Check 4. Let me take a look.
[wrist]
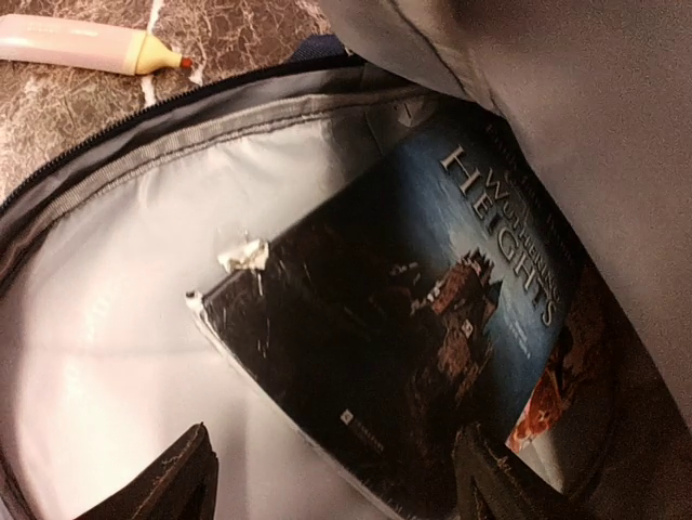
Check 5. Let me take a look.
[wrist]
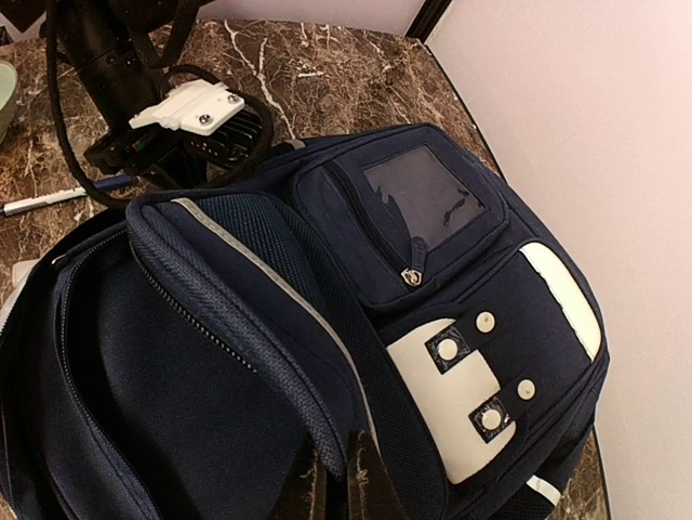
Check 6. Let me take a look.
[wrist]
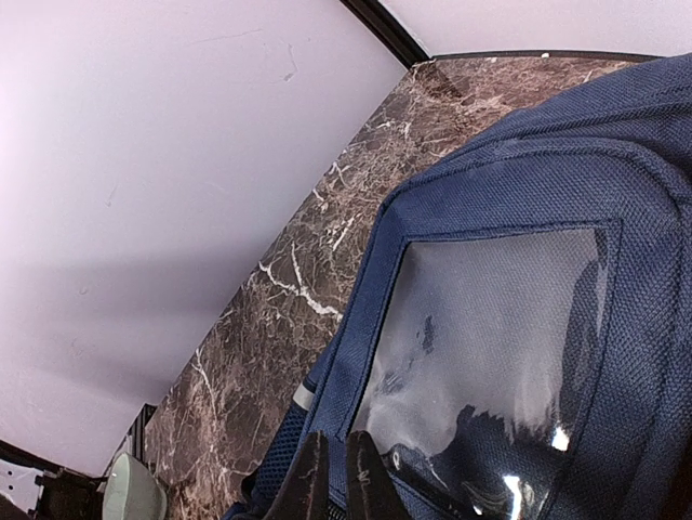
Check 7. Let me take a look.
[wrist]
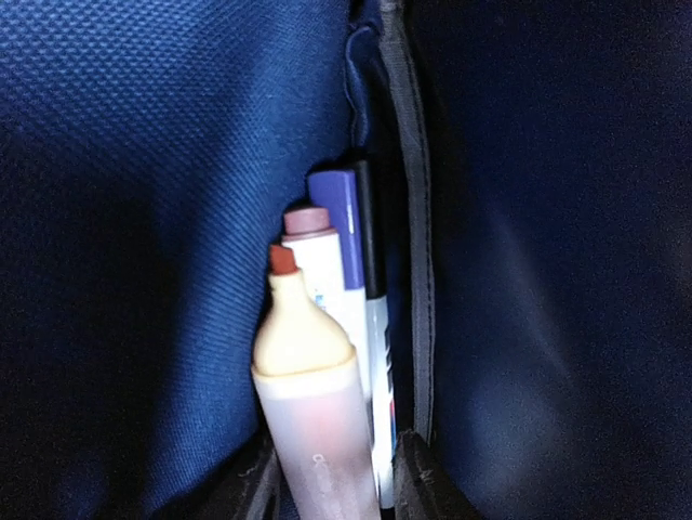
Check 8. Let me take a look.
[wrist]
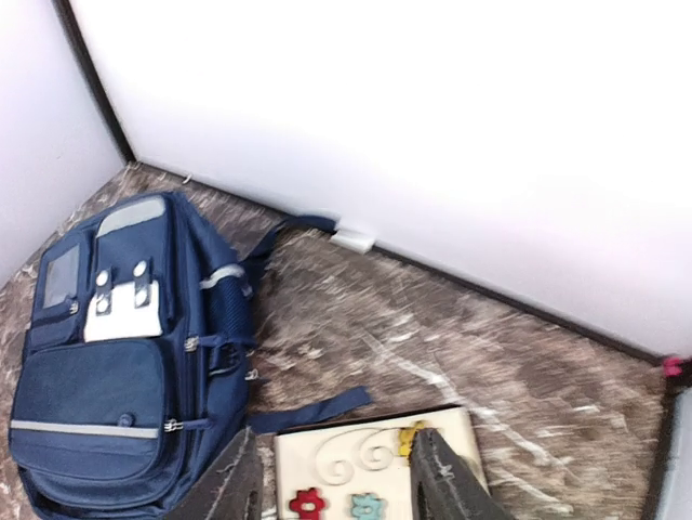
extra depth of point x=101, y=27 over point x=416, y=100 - 16 cm
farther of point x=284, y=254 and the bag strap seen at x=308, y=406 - point x=284, y=254
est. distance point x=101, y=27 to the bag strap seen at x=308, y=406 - 75 cm
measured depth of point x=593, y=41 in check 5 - 34 cm
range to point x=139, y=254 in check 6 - 47 cm
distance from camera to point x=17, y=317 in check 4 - 10 cm
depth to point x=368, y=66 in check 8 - 36 cm
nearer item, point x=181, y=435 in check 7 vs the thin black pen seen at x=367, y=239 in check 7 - point x=181, y=435 in check 7
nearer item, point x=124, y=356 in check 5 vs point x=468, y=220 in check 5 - point x=124, y=356 in check 5
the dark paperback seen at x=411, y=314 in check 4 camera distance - 15 cm
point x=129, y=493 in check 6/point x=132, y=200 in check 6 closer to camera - point x=129, y=493 in check 6
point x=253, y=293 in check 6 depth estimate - 45 cm
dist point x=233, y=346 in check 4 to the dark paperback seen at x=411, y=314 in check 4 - 7 cm
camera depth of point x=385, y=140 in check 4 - 19 cm
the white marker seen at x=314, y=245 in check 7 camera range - 7 cm
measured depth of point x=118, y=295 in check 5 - 21 cm
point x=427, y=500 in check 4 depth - 14 cm
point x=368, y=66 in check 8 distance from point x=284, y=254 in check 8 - 30 cm
